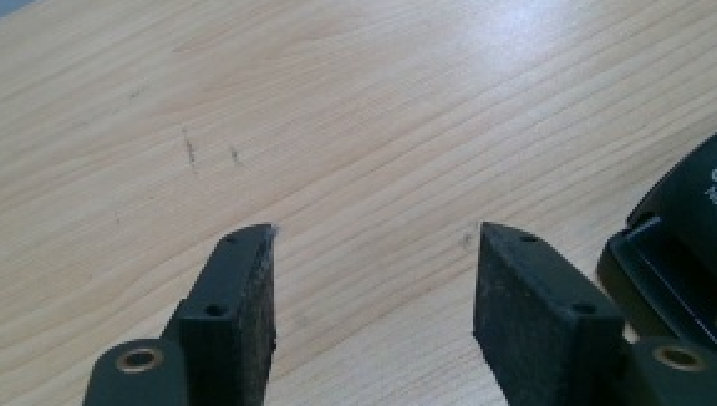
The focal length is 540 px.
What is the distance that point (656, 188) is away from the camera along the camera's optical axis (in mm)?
154

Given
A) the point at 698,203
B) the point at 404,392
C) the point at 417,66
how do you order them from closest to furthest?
the point at 698,203
the point at 404,392
the point at 417,66

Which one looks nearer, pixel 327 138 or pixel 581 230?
pixel 581 230

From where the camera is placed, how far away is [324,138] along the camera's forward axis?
0.832 ft

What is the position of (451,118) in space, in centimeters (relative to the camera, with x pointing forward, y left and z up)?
(24.3, -4.0, 3.7)

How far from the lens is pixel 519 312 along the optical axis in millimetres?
88

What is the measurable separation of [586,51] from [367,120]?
0.10 meters

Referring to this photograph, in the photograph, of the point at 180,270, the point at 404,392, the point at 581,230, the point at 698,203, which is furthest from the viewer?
the point at 180,270

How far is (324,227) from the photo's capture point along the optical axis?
220mm

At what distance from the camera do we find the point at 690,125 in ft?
0.70

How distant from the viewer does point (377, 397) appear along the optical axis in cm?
17.0

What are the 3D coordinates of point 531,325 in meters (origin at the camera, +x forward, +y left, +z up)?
(0.084, -0.026, -0.019)

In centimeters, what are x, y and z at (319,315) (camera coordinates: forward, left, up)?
(19.4, 1.4, -4.1)

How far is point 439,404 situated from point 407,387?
0.01 metres

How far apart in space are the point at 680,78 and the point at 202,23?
0.27m

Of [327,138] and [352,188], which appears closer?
[352,188]

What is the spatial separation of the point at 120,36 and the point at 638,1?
1.014 feet

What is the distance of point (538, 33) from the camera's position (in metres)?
0.27

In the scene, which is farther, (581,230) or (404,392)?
(581,230)

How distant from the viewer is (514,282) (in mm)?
90

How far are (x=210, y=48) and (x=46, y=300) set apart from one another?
17.6 cm

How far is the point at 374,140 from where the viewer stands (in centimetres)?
24.5
